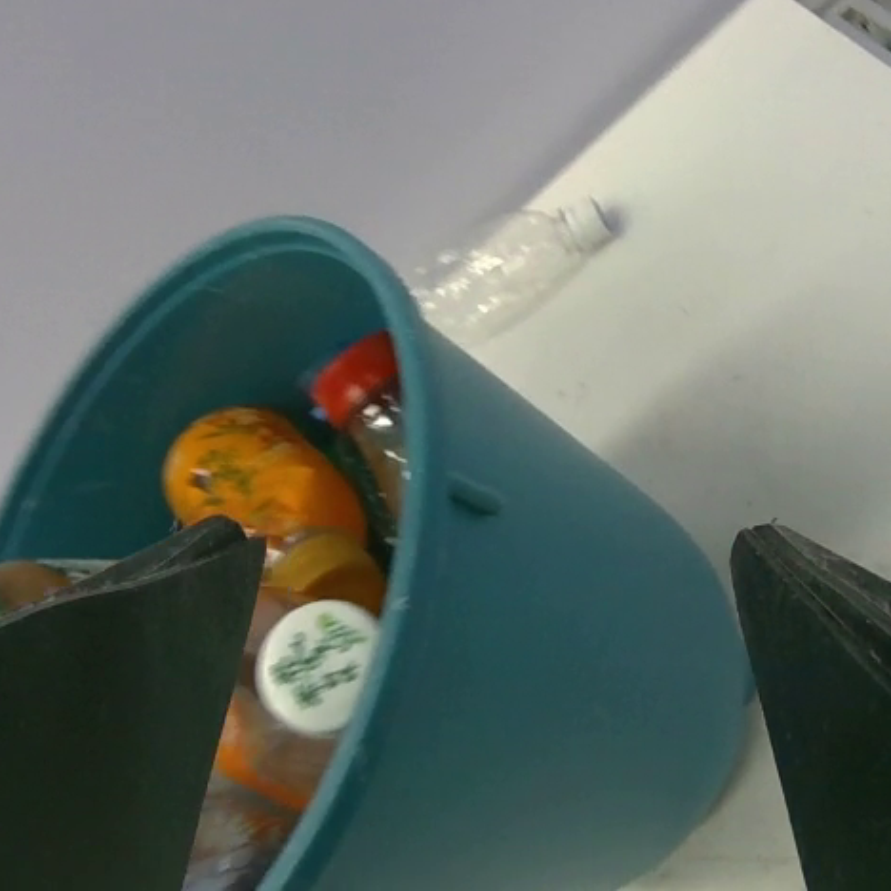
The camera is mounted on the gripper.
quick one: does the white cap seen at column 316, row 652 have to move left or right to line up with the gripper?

right

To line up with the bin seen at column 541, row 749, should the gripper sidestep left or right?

right

